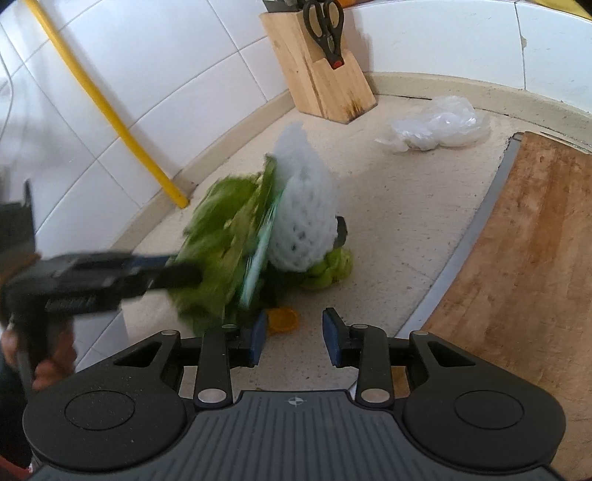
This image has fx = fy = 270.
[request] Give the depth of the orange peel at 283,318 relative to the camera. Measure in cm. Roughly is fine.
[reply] 22 cm.
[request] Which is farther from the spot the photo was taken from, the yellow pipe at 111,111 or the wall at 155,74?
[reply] The wall.
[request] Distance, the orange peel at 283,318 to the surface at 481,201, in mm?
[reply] 211 mm.
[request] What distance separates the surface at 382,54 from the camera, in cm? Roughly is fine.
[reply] 37 cm.
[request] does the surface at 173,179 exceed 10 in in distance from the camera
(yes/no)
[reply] Yes.
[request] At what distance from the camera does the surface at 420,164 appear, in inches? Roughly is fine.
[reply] 11 in.
